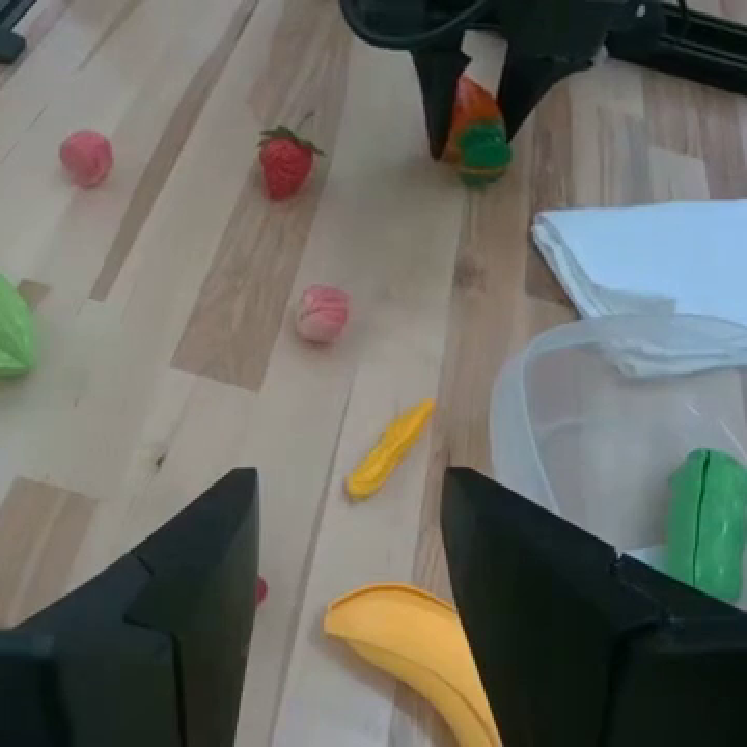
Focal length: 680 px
Q: Which way should the end effector shift to line up with the yellow toy banana near (395, 623), left or right?
A: right
Q: Distance from the jaw tips to the yellow toy banana near (395, 623) along the approach axis? [centimetres] Digits only.
A: 11.3
Q: Should the arm shift up or down, in the image from its camera, to be aimed at the yellow toy banana near (395, 623)?
A: down
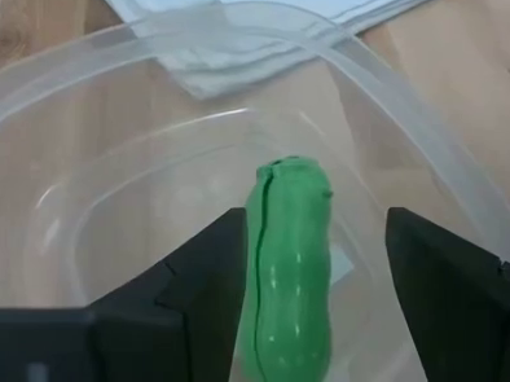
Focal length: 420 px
Q: Should the arm shift up or down, in the image from its camera, to be aimed at the glossy green toy vegetable near (284, 323)?
A: down
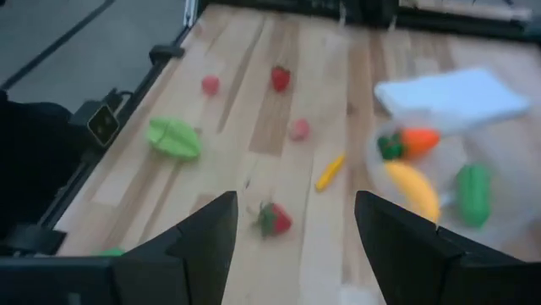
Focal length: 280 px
Q: Should the arm shift up or down, in the image from its camera, to be aimed at the strawberry near (281, 74)?
A: up
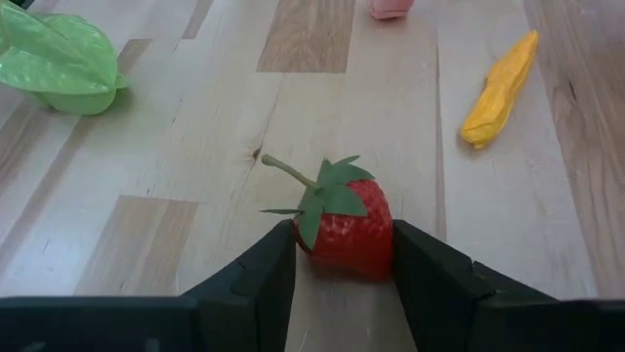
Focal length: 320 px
Q: Should the arm shift up or down, in the image from its camera, to be aimed at the strawberry?
A: up
